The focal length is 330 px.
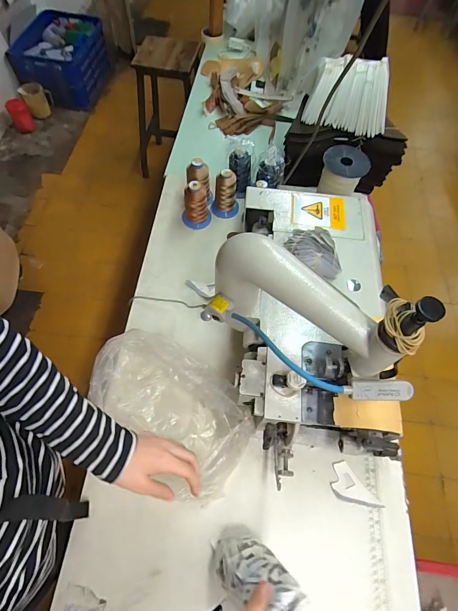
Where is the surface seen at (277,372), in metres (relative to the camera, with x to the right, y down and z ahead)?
(0.073, 0.101, 0.498)

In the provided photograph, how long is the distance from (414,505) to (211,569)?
3.296ft

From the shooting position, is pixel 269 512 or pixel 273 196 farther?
pixel 273 196

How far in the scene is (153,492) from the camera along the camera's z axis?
0.41 meters

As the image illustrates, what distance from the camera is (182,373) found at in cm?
56.4

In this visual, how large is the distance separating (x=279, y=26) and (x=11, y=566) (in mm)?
1404

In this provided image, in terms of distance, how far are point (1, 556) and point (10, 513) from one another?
0.144ft

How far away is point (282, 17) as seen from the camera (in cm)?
103.1

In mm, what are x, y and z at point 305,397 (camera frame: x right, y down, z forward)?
(113, 136, 489)

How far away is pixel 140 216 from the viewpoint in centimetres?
165.6

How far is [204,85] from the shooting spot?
0.98 meters

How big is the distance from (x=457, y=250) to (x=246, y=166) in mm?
1474

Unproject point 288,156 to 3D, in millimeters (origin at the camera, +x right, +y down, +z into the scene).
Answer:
(139, -347, 771)

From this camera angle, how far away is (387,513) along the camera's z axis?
0.54 metres

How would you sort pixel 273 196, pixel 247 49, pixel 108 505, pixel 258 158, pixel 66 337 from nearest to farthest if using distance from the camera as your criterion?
pixel 108 505
pixel 273 196
pixel 258 158
pixel 247 49
pixel 66 337

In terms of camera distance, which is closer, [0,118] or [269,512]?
[269,512]

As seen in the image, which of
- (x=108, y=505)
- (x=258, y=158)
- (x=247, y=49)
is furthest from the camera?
(x=247, y=49)

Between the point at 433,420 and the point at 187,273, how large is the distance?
3.836 feet

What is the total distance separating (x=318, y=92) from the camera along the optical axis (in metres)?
0.72

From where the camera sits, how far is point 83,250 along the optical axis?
1.65 meters

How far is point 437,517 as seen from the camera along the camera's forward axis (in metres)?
1.15

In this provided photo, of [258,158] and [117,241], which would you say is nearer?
[258,158]

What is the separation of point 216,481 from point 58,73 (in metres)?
2.08
